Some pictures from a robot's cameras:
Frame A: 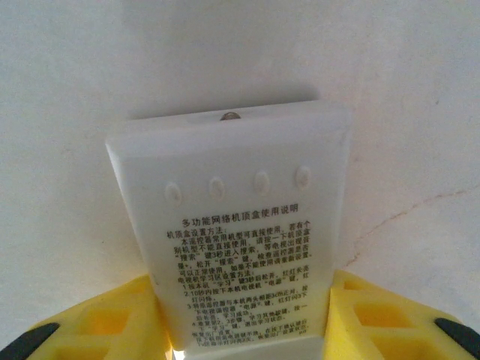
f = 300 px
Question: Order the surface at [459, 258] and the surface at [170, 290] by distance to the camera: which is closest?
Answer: surface at [170, 290]

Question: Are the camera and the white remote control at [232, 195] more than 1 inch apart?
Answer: Yes

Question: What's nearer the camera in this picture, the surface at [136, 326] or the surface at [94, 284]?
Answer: surface at [136, 326]

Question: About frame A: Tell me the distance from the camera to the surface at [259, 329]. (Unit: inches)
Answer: 3.1

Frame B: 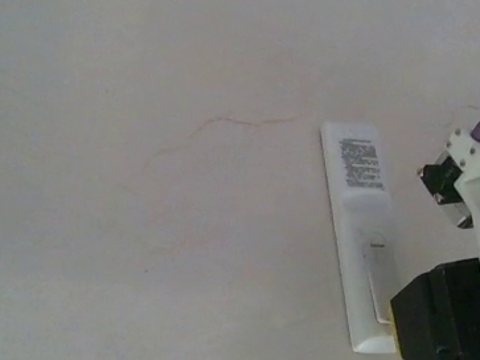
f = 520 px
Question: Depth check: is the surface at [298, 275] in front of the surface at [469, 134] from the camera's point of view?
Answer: No

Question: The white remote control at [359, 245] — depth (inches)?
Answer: 14.8

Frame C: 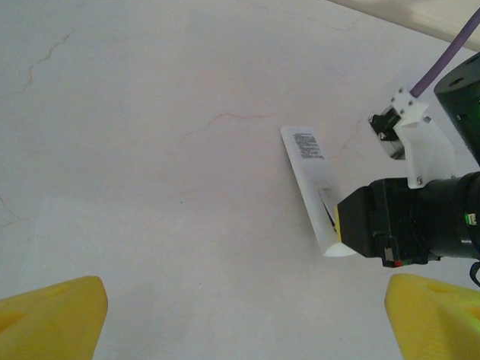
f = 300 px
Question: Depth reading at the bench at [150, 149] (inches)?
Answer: 13.7

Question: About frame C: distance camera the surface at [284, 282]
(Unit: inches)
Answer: 13.4

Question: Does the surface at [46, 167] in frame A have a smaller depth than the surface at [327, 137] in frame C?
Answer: Yes

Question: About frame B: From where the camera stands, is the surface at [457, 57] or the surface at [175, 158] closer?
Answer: surface at [175, 158]

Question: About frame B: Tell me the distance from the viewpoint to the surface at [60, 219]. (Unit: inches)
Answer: 13.6

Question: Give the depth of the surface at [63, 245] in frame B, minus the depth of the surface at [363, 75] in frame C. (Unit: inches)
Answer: -6.7

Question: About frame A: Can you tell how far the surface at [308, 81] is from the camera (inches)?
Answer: 2.7

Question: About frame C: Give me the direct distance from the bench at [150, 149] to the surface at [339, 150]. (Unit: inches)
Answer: 10.4

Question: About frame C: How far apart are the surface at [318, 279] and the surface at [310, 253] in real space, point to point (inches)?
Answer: 1.2

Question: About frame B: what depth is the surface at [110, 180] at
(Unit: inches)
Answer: 14.4

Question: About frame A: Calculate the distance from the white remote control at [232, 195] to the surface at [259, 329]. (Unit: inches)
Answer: 1.7

